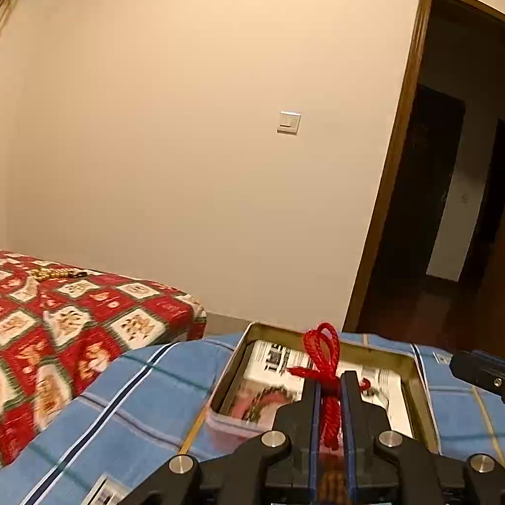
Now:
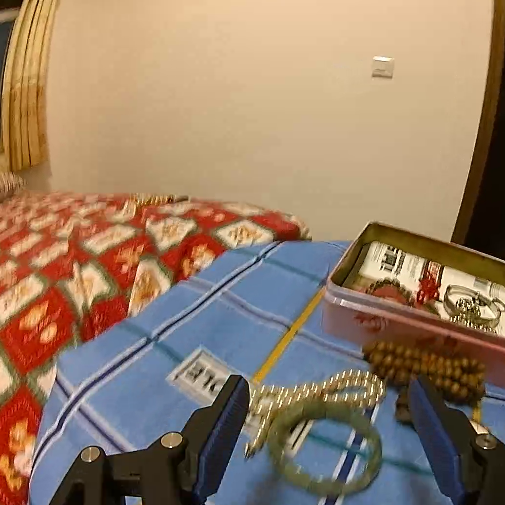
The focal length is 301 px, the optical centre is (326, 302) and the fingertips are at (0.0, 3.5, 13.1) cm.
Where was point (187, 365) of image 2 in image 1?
[96, 493]
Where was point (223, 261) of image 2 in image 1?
[116, 368]
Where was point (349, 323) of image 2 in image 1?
[233, 441]
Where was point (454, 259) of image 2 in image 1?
[340, 351]
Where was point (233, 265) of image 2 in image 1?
[124, 377]
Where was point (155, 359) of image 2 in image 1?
[68, 488]
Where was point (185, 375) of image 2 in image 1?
[96, 502]
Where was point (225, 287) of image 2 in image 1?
[118, 405]
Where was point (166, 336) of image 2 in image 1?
[73, 462]
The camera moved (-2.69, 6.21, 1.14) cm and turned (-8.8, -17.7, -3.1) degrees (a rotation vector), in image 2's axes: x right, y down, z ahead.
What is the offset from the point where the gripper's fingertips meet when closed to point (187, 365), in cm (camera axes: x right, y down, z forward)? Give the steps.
Match in image 1: (96, 493)
Lens distortion: too large to triangulate
Depth ≈ 19.1 cm
Right of the camera ≈ -9.8 cm
Down from the camera ≈ 4.4 cm
From the fingertips = (right, down, depth) − fingertips = (-9.8, 4.4, 19.1) − (0.0, 3.5, 13.1) = (-9.8, 0.9, 6.0) cm
Between the fingers? no
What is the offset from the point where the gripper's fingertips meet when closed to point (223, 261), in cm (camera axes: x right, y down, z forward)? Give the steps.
Match in image 1: (116, 368)
Lens distortion: too large to triangulate
Depth ≈ 30.7 cm
Right of the camera ≈ -11.0 cm
Down from the camera ≈ -4.5 cm
From the fingertips = (right, down, depth) − fingertips = (-11.0, -4.5, 30.7) − (0.0, 3.5, 13.1) = (-11.0, -8.0, 17.6) cm
Between the fingers? no
